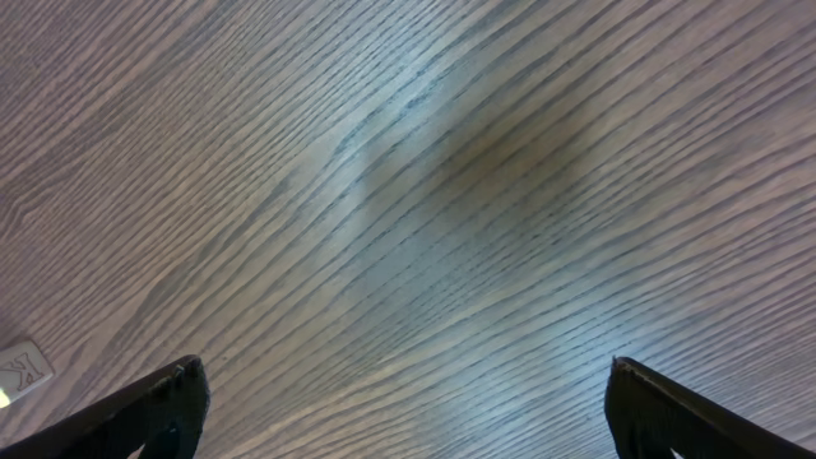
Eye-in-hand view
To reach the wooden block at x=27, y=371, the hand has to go left.
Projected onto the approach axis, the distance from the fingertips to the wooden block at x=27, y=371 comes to 13.3 centimetres.
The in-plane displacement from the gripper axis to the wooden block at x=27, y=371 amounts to 25.0 centimetres to the left and 12.8 centimetres down.
